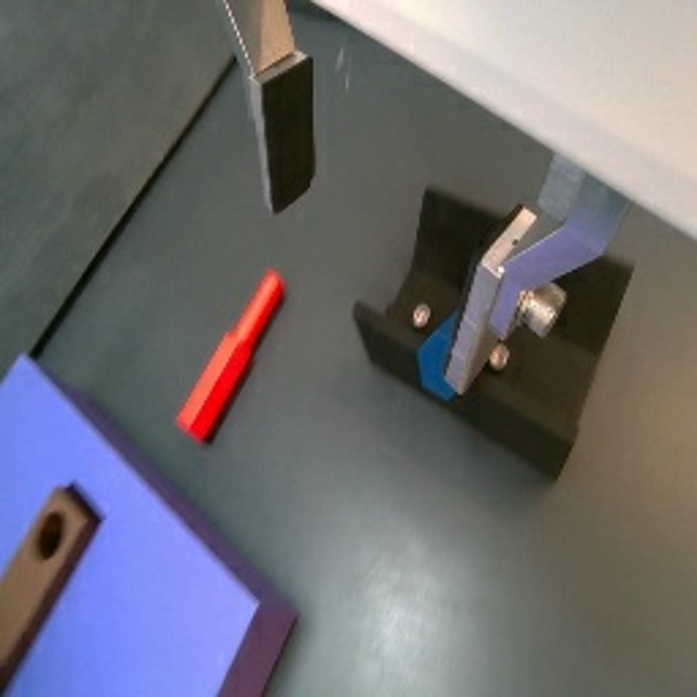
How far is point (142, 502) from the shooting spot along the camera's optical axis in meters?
0.226

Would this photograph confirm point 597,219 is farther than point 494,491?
No

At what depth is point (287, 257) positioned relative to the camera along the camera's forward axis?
0.332 m

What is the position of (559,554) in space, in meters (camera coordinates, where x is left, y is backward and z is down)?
(-0.110, -0.212, 0.076)

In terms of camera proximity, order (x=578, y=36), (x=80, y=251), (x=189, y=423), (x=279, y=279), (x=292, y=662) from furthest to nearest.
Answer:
(x=80, y=251) > (x=279, y=279) > (x=189, y=423) > (x=292, y=662) > (x=578, y=36)

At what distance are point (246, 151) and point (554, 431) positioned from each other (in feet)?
1.043

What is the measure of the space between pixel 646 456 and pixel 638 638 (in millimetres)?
66

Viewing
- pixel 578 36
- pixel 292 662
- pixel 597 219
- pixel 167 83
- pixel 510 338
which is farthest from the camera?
pixel 167 83

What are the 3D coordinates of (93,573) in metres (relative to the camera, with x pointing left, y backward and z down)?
(0.128, -0.219, 0.086)

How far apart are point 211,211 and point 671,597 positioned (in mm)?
367

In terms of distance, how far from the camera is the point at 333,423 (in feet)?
0.890

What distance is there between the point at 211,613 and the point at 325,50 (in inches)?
15.01

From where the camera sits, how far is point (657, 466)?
0.699 feet

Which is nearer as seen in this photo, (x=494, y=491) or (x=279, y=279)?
(x=494, y=491)

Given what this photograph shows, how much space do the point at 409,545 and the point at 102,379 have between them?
261 millimetres

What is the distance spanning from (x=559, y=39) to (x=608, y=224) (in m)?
0.032

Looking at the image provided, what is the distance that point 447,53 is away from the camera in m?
0.074

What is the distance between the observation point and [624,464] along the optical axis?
0.714ft

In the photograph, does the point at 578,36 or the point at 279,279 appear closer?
the point at 578,36

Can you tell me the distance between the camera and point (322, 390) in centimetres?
28.2

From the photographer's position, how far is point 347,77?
0.389 m

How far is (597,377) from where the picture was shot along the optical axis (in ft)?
0.776

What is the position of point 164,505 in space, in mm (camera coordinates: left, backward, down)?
(92, -223, 60)
